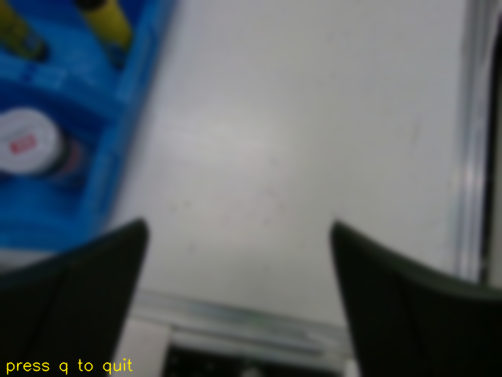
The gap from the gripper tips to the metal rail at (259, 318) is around 25 centimetres.
